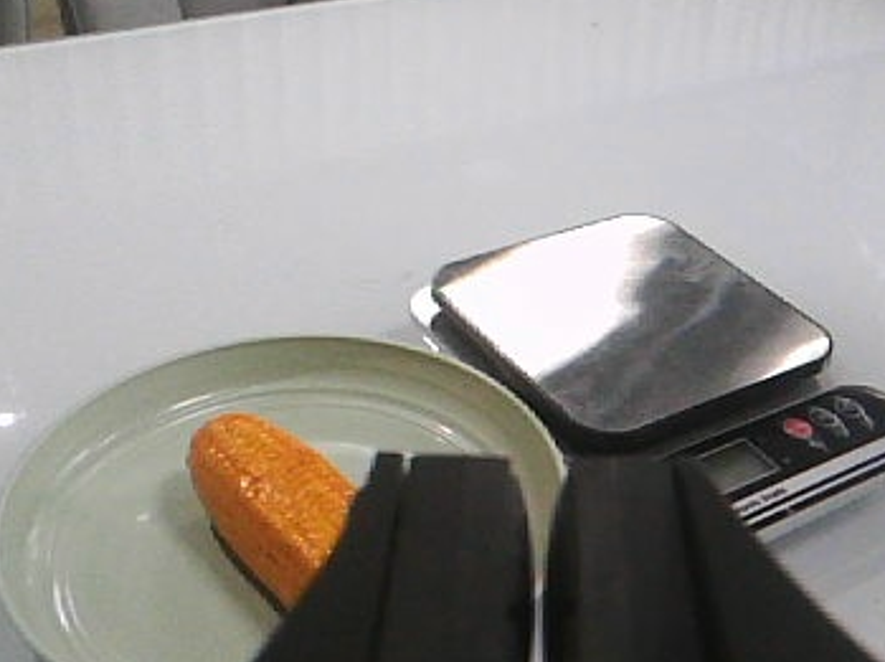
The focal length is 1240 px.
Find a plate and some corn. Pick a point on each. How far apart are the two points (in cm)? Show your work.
Plate: pixel (112, 574), depth ≈ 43.0 cm
Corn: pixel (270, 490), depth ≈ 41.9 cm
Gap in the image plane ≈ 6.4 cm
Depth gap = 43.0 - 41.9 = 1.1 cm
Distance = √(gap in the image plane² + depth gap²) = √(6.4² + 1.1²) = 6.5 cm
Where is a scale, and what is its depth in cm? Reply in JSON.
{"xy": [625, 323], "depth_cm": 53.6}
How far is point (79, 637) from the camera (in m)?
0.403
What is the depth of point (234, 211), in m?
0.682
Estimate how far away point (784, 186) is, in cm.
74.9
